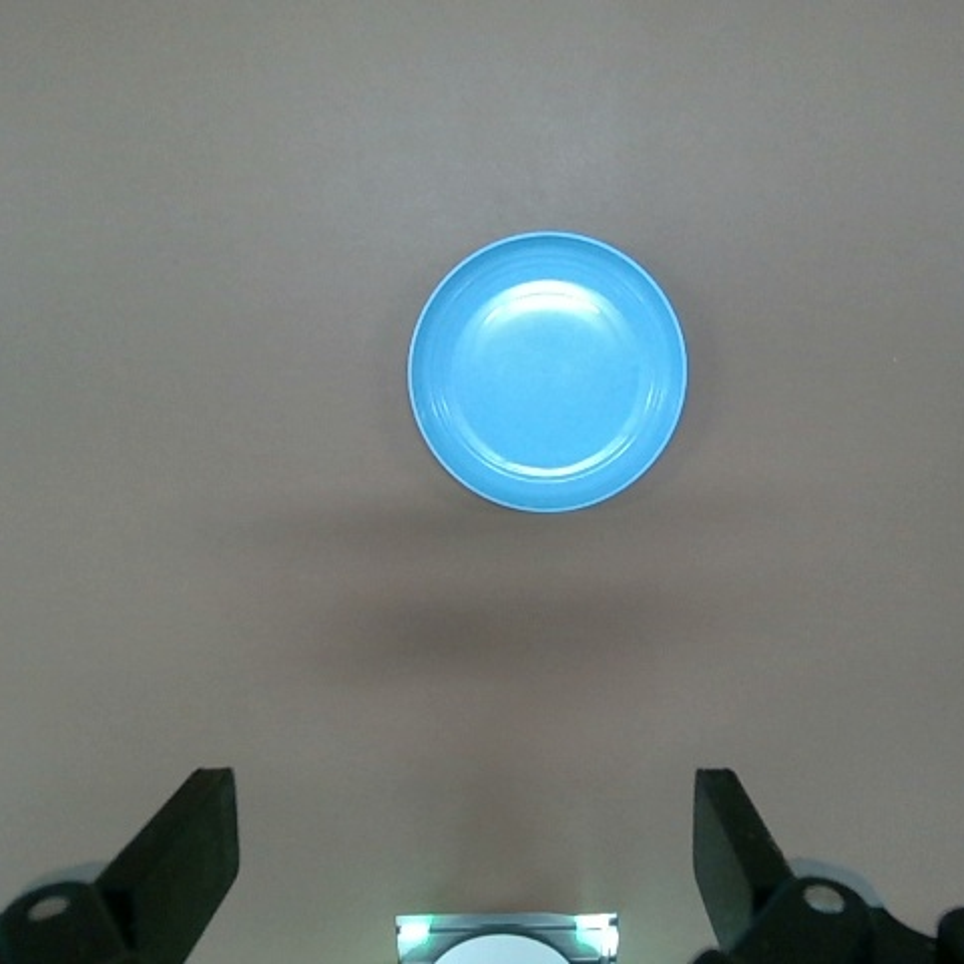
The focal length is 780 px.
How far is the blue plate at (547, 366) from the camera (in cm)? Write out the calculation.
True size ≈ 19.6 cm
Opposite edges: (548, 233), (548, 511)
Size in pixels = 511 - 233 = 278 px
Distance = focal length · true size / size in pixels = 780 · 19.6 / 278 = 55.0 cm
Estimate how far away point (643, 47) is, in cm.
52.6
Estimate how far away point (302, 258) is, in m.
0.55
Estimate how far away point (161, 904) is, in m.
0.12
